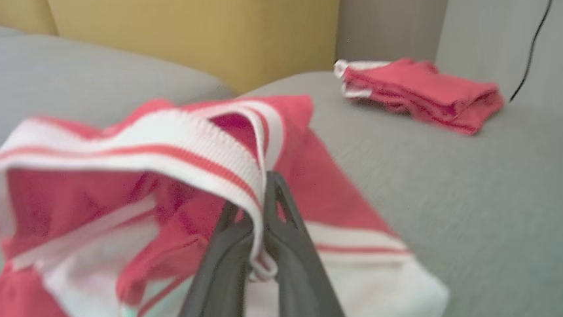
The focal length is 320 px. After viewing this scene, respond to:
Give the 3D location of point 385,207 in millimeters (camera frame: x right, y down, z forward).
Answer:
(75, 35, 237)

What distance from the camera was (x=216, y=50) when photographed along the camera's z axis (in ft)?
2.275

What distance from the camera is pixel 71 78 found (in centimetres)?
56.7

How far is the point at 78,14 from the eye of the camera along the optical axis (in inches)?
41.41

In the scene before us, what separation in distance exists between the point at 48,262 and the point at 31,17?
1652mm

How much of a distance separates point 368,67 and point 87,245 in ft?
1.280

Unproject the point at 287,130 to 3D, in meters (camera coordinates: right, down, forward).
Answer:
(0.002, -0.011, 0.127)

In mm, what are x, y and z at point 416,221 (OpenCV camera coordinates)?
(92, 43, 226)

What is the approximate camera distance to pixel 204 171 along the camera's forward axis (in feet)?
0.281

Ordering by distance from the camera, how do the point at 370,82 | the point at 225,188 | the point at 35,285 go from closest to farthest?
the point at 225,188 < the point at 35,285 < the point at 370,82

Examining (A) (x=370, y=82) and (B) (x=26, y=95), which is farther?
(B) (x=26, y=95)

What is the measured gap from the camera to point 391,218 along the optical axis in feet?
0.746

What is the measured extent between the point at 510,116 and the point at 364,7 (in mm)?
508

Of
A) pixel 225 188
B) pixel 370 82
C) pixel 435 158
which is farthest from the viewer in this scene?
pixel 370 82

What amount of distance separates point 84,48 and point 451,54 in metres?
0.986

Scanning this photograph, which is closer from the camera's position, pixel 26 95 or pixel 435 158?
pixel 435 158

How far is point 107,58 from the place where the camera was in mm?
725

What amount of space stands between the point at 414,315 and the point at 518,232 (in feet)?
0.439

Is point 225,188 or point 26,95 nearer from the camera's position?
point 225,188

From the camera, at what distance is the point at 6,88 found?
1.741 ft

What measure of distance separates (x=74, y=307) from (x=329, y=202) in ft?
0.415

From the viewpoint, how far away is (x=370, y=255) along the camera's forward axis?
6.34 inches

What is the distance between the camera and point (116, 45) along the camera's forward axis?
95.1 centimetres
